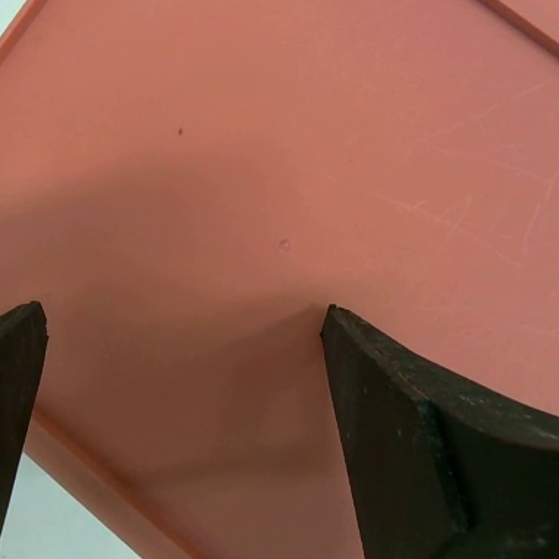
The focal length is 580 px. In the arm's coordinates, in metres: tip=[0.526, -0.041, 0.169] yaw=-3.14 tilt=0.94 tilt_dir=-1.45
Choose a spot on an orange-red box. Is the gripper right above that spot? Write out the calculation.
Orange-red box: pixel (322, 113)
Going straight down, the gripper lands at: (189, 315)
Gap right in the image ≈ 0.036 m
Gap up in the image ≈ 0.053 m
Image right, in the arm's axes = (cos(yaw), sin(yaw)) = (cos(-3.14), sin(-3.14)) = (-1.000, -0.002)
Image up, in the arm's axes = (-sin(yaw), cos(yaw)) = (0.002, -1.000)
Move = gap right × image right + gap up × image up = 0.036 × (-1.000, -0.002) + 0.053 × (0.002, -1.000) = (-0.036, -0.053) m
Goal = tip + move = (0.526, -0.041) + (-0.036, -0.053) = (0.490, -0.094) m
Length of the move = √((-0.036)² + (-0.053)²) = 0.064 m
Lined up (within 0.02 m)? 0.064 ≥ 0.02, so no
